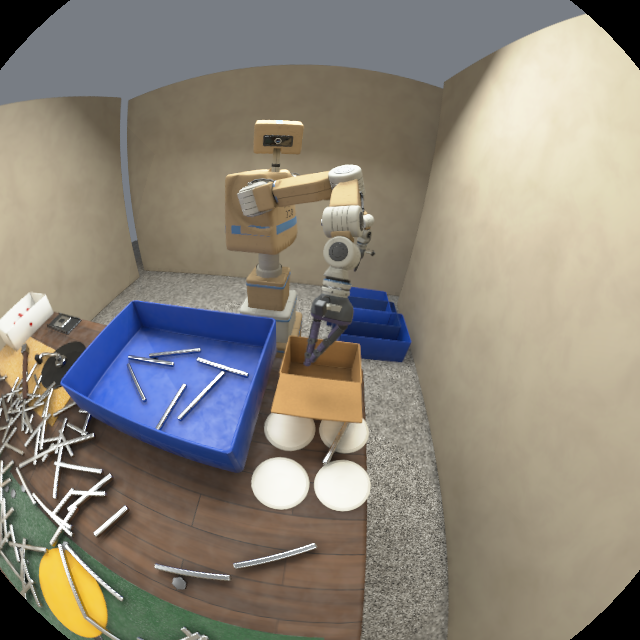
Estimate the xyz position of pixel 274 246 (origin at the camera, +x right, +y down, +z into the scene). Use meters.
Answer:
(-0.166, -0.268, 0.856)

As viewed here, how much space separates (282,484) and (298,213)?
227.9 cm

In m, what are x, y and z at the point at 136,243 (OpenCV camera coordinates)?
(-3.541, -1.476, 3.637)

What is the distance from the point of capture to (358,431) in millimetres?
622

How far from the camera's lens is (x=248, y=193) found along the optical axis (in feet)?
2.069

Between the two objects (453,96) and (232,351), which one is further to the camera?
(453,96)

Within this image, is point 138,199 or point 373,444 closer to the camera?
point 373,444

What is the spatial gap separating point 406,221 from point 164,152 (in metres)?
2.698

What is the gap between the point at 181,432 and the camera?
54.4 cm

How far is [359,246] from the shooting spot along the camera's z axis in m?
1.311

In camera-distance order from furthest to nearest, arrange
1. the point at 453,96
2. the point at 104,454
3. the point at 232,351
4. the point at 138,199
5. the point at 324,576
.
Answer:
the point at 138,199, the point at 453,96, the point at 232,351, the point at 104,454, the point at 324,576

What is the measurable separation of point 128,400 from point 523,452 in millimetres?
1360

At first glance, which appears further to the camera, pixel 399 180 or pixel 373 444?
pixel 399 180

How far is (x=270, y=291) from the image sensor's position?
3.627 ft

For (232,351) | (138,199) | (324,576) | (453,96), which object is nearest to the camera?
(324,576)

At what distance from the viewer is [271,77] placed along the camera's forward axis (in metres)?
1.413

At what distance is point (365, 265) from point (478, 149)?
5.488 feet

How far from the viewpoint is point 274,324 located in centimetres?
75.4

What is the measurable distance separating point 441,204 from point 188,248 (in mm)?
2662

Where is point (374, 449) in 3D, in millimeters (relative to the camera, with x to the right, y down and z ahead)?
(319, 758, 1272)

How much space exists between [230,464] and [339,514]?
275 millimetres

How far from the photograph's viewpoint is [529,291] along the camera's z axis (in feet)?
2.296

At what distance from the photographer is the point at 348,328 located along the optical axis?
193.3 cm
